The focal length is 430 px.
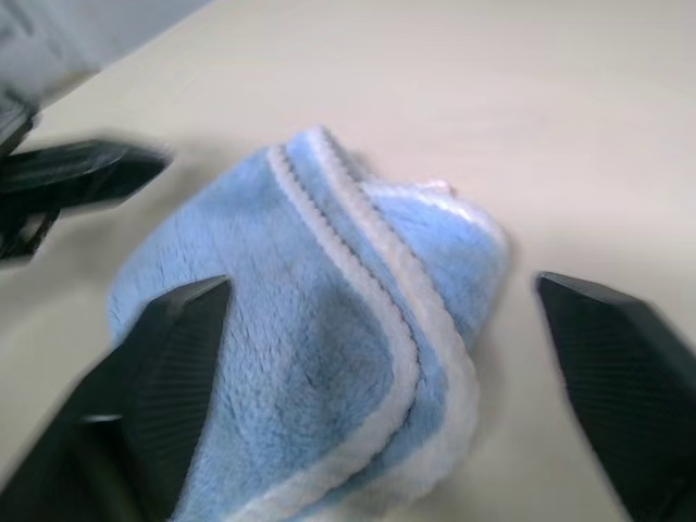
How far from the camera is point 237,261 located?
165 mm

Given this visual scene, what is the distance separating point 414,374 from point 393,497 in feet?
0.107

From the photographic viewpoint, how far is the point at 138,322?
2.81 inches

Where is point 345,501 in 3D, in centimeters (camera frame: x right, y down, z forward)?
(0.1, 6.4, 11.4)

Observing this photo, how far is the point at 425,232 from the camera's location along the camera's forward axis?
0.155m

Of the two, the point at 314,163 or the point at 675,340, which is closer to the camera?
the point at 675,340

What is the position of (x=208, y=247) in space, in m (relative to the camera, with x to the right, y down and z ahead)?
(-0.055, -0.005, 0.177)

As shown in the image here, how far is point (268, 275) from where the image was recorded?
155 mm

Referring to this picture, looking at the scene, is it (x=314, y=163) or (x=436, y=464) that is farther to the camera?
(x=314, y=163)

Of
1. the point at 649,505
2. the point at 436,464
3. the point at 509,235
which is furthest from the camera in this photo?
the point at 509,235

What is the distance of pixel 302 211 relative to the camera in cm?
17.0

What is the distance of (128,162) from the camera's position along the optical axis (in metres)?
0.180

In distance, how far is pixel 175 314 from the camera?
0.236ft

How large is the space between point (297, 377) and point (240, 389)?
18 mm

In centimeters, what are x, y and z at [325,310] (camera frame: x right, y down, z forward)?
(-0.5, 1.6, 14.0)

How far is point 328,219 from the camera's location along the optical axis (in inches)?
6.43

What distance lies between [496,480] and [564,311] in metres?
0.051

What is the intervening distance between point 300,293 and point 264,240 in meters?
0.034

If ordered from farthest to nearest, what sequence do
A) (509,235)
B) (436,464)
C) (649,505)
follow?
1. (509,235)
2. (436,464)
3. (649,505)

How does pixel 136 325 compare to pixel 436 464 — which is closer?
pixel 136 325

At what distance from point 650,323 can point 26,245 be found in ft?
0.742

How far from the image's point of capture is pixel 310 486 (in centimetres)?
11.5
